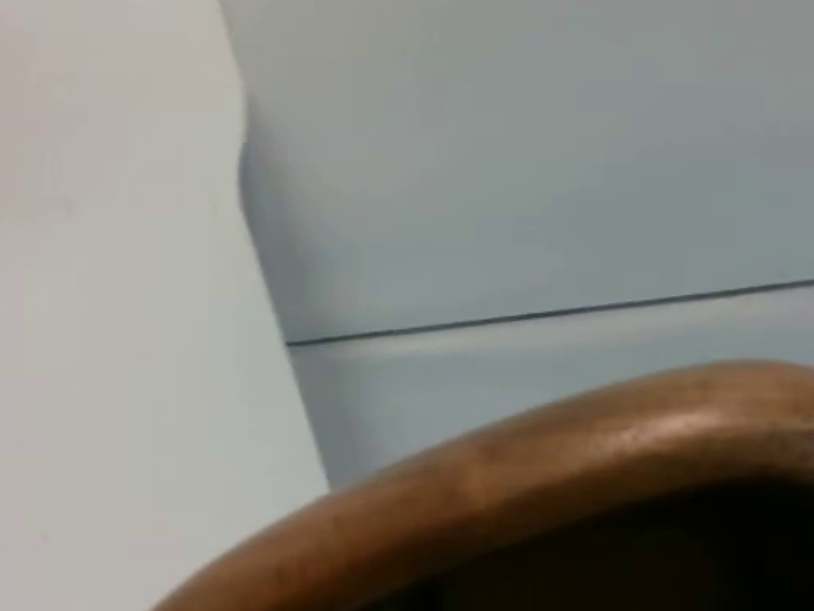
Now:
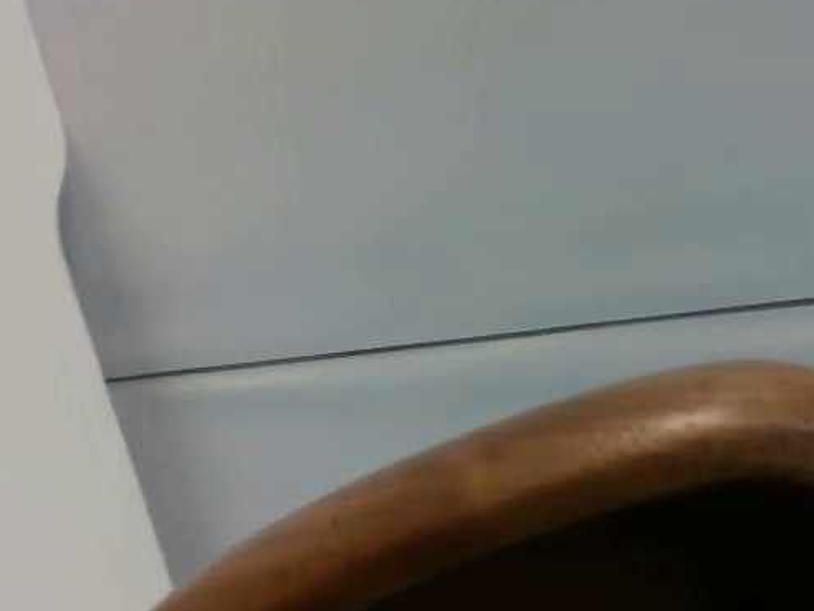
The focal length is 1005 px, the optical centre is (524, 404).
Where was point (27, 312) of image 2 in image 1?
[213, 275]
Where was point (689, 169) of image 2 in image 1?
out of view
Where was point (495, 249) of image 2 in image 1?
[679, 201]
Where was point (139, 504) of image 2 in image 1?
[319, 466]
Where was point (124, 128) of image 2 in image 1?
[303, 89]
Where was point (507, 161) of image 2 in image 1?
[694, 105]
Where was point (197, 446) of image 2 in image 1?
[373, 410]
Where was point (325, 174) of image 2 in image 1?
[501, 128]
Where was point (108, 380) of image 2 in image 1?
[290, 343]
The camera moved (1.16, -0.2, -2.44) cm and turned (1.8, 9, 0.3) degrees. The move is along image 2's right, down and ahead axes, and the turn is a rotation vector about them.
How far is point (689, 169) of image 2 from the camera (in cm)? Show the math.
In image 1: out of view, so can't triangulate
Depth ≈ 48.2 cm
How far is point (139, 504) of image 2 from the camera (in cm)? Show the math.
In image 1: (319, 466)
Lens distortion: small
Without the rotation = (319, 466) rotated by (-1.8, -9, -0.3) degrees = (147, 503)
Shift in x = 147 − 139 = 8 px, too small to triangulate
Depth ≈ 57.3 cm
